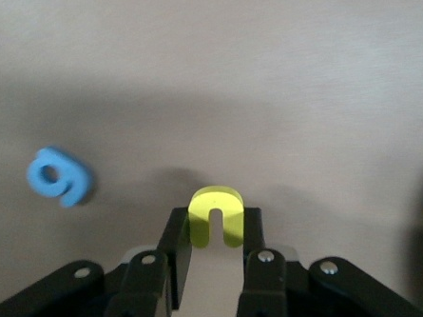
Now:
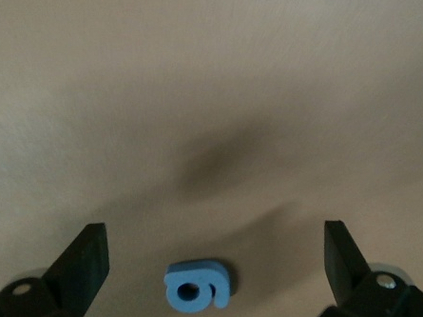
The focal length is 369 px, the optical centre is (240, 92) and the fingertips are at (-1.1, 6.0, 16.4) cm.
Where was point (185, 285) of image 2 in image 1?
[50, 167]
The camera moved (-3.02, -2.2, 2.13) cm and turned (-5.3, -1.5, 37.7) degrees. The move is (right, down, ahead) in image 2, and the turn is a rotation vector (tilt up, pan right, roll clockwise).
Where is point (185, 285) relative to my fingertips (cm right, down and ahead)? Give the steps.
In image 1: (50, 167)
Lens distortion: small
Without the rotation = (50, 167) rotated by (5.3, 1.5, -37.7) degrees = (138, 227)
Disparity in y = 227 - 285 = -58 px
Pixels from centre = 227 - 92 = 135 px
Depth = (focal length × move down - pixels from centre × move ahead) / disparity = (369 × (-2.2) - 135 × 2.13) / (-58) = (-811.8 - 287.55) / (-58) = -1099.35 / (-58) = 19.0 cm
Right of the camera = (x - centre x) × depth / focal length = (185 - 240) × 19.0 / 369 = -2.8 cm
Down from the camera = (y - centre y) × depth / focal length = (285 - 92) × 19.0 / 369 = 9.9 cm
From the fingertips = (right, down, depth) - fingertips = (-2.8, 9.9, 19.0) - (-1.1, 6.0, 16.4) = (-1.7, 3.9, 2.6) cm
If I closed now, would that point be between the fingertips? no
